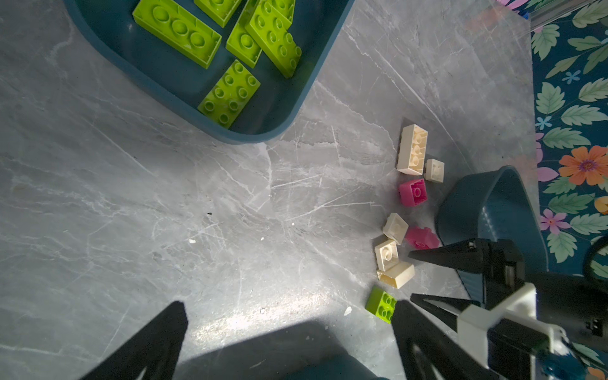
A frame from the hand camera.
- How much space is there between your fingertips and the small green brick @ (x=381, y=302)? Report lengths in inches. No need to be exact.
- ~9 inches
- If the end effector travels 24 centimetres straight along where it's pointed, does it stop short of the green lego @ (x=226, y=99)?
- nope
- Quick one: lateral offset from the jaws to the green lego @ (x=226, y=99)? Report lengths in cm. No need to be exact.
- left: 6 centimetres
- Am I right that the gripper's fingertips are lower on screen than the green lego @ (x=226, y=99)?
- yep
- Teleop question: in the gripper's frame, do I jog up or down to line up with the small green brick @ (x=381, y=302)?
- down
